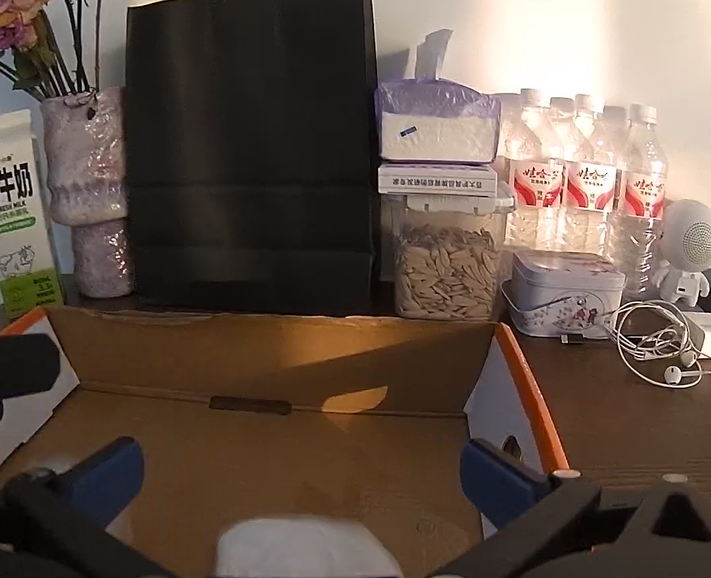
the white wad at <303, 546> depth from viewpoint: 22.0 cm.
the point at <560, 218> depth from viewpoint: 49.6 cm.
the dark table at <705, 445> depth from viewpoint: 28.1 cm.
